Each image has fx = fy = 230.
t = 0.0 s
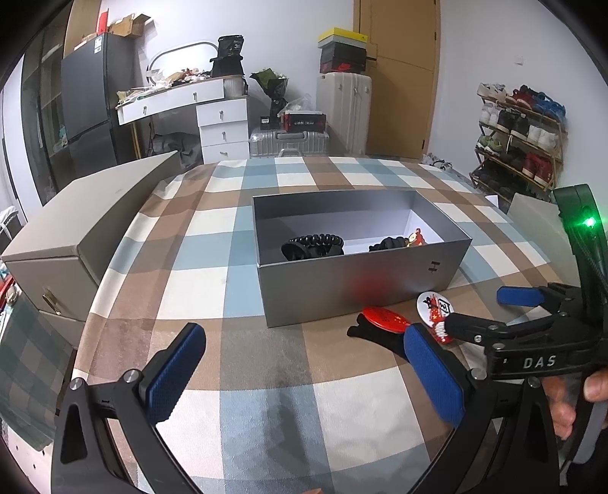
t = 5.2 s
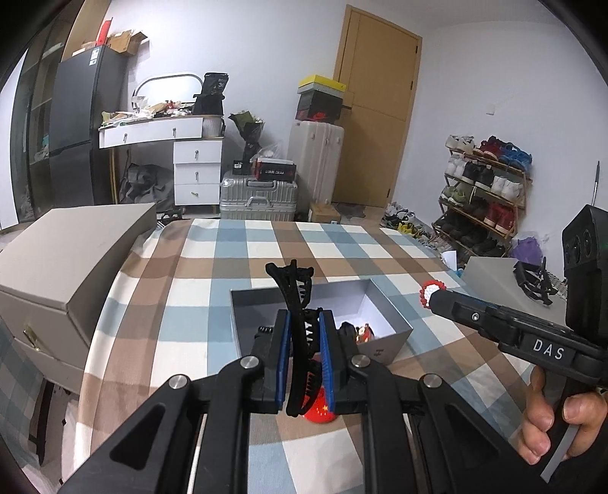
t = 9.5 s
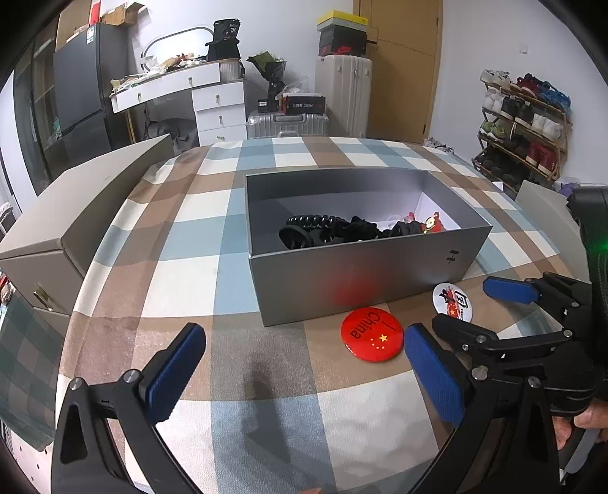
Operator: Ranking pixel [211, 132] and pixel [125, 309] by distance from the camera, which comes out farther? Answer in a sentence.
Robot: Comparing pixel [125, 309] and pixel [211, 132], the more distant object is pixel [211, 132].
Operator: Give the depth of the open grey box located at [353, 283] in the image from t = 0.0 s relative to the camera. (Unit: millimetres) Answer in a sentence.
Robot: The distance from the camera to the open grey box located at [353, 283] in the image from t = 0.0 s is 163 mm.
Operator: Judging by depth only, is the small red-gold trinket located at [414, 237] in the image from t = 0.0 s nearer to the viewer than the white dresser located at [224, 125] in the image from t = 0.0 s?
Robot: yes
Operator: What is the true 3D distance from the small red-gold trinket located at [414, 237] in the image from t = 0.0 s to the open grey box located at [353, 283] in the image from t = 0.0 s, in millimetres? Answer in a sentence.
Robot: The small red-gold trinket located at [414, 237] in the image from t = 0.0 s and the open grey box located at [353, 283] in the image from t = 0.0 s are 68 mm apart.
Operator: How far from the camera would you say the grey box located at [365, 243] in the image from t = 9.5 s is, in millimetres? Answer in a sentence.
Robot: The grey box located at [365, 243] in the image from t = 9.5 s sits 118 mm from the camera.
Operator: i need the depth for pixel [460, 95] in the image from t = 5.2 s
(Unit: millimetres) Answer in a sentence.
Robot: From the look of it, pixel [460, 95] in the image from t = 5.2 s is 1277 mm from the camera.
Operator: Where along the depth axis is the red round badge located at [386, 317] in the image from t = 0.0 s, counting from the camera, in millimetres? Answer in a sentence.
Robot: The distance between the lens and the red round badge located at [386, 317] in the image from t = 0.0 s is 164 mm.
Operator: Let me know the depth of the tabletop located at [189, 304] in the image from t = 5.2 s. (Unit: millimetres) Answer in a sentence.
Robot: Along the camera's viewing axis, the tabletop located at [189, 304] in the image from t = 5.2 s is 291 mm out.
